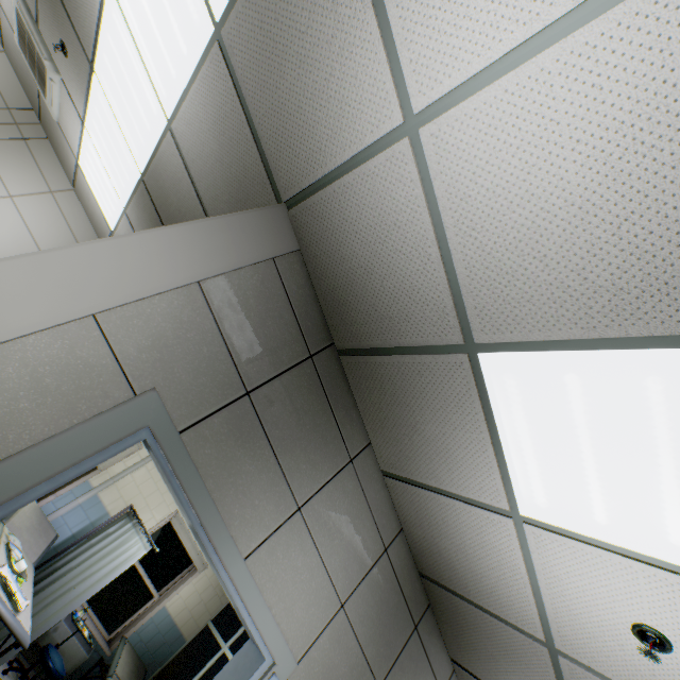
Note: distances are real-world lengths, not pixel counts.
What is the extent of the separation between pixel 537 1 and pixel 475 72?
218 millimetres

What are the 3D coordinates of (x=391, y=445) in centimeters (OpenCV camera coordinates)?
(36, 73, 236)

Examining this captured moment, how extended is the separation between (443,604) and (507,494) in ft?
5.15

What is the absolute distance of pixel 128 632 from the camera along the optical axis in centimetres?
564

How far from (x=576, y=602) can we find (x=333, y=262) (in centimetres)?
227

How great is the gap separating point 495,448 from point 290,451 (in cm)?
117

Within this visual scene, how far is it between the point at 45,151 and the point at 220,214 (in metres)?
4.86

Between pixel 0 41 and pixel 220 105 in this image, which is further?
pixel 0 41

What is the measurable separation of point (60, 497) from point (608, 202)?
281 inches

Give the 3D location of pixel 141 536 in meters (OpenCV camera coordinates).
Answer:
(-2.73, 2.70, 4.69)

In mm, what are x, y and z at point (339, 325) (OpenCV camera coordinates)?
(-3, -94, 2223)

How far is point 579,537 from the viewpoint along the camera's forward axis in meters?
1.64

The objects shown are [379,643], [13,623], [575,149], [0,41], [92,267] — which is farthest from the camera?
[0,41]

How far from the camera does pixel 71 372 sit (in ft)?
4.67

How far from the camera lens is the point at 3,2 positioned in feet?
13.7

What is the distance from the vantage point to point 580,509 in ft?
5.12

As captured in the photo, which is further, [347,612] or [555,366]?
[347,612]

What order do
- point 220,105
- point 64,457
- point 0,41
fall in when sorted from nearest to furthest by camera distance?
1. point 64,457
2. point 220,105
3. point 0,41

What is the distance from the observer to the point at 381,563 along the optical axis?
101 inches

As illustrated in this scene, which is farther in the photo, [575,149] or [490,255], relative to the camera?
[490,255]

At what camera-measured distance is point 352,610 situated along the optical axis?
92.5 inches

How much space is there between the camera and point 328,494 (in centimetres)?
227

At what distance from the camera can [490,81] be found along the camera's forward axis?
1.16 meters
